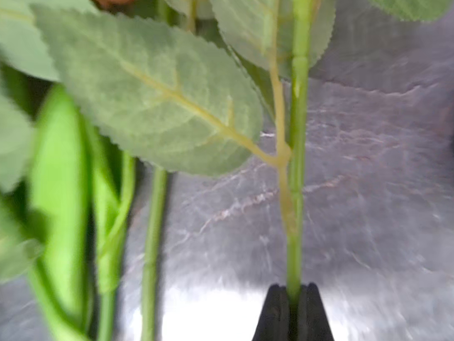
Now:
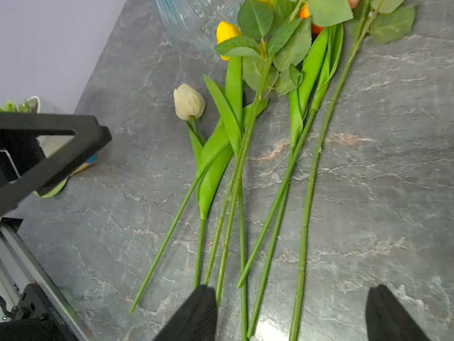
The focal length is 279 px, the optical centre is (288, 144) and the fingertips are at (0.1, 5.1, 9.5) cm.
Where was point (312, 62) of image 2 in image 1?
[57, 187]
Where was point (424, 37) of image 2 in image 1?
[321, 81]
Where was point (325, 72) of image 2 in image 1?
[108, 201]
